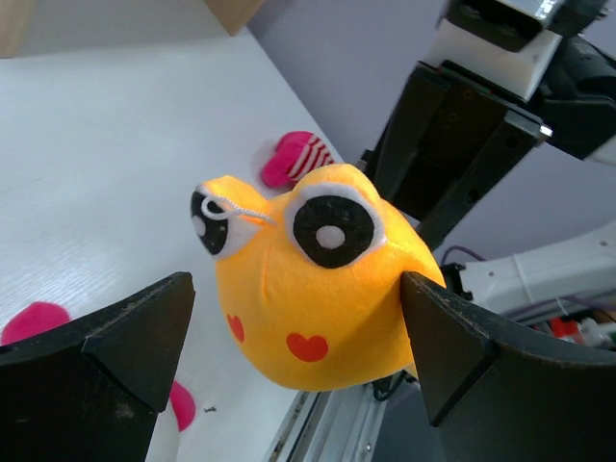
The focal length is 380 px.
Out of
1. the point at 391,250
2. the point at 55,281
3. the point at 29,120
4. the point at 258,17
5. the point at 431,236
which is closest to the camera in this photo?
the point at 391,250

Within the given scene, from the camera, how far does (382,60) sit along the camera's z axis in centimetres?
67.9

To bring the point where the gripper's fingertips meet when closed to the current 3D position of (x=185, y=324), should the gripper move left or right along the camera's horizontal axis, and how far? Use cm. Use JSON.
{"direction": "left", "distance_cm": 4.1}

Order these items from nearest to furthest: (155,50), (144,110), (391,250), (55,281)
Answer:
(391,250) → (55,281) → (144,110) → (155,50)

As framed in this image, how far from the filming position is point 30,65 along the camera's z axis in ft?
1.145

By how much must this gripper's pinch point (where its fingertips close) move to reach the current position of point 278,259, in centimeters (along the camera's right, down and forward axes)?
(-0.6, -0.8, -1.4)

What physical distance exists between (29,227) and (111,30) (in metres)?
0.284

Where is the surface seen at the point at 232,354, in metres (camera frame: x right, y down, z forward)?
(-0.078, 0.118, 0.374)

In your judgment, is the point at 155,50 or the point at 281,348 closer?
the point at 281,348

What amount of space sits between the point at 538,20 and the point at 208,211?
161mm

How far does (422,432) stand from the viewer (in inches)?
21.35

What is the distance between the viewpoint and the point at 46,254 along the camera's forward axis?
0.952 ft

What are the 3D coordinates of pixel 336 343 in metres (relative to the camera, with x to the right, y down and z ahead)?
(0.010, 0.040, 0.141)

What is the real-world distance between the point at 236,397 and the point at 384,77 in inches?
23.42

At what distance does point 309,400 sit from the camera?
0.417 meters

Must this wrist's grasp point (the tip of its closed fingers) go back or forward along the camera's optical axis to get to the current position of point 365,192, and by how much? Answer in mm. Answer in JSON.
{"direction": "back", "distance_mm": 24}

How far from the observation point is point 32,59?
353 mm

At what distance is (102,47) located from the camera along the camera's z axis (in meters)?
0.423

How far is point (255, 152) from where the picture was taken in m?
0.546

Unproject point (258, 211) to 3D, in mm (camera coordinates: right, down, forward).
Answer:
(-19, -9, 139)

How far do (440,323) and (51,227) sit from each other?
31.6cm

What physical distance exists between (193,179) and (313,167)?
0.547 feet

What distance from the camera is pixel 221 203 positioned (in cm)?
13.4

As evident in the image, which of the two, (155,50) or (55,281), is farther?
(155,50)

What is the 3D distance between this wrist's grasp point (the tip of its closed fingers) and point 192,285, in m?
0.042

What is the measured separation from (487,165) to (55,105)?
14.81 inches

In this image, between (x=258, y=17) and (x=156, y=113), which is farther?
(x=258, y=17)
